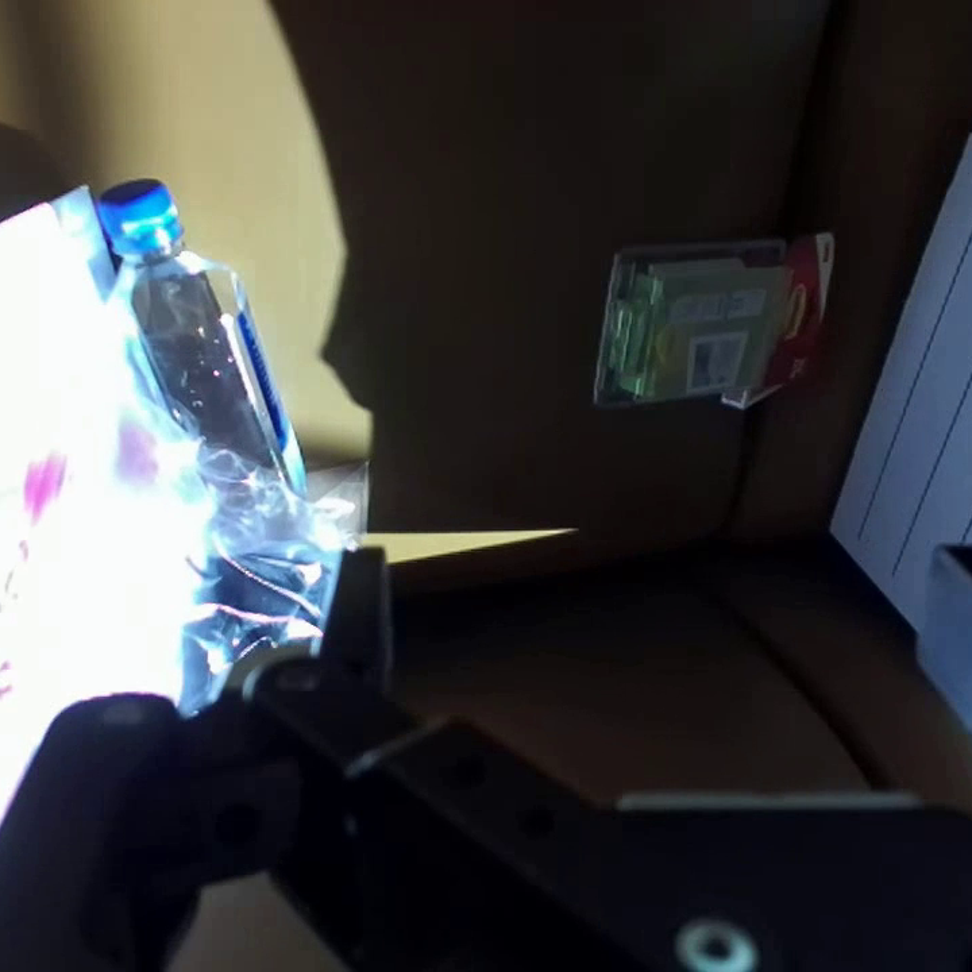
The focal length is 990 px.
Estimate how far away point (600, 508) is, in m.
0.65
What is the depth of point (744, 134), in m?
0.56
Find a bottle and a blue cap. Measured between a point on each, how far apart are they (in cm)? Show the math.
Bottle: pixel (174, 288), depth ≈ 42.4 cm
Blue cap: pixel (138, 211), depth ≈ 40.6 cm
Gap in the image plane ≈ 2.9 cm
Depth gap = 42.4 - 40.6 = 1.8 cm
Distance = sqrt(gap in the image plane^2 + depth gap^2) = sqrt(2.9^2 + 1.8^2) = 3.4 cm
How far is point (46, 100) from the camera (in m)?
0.44
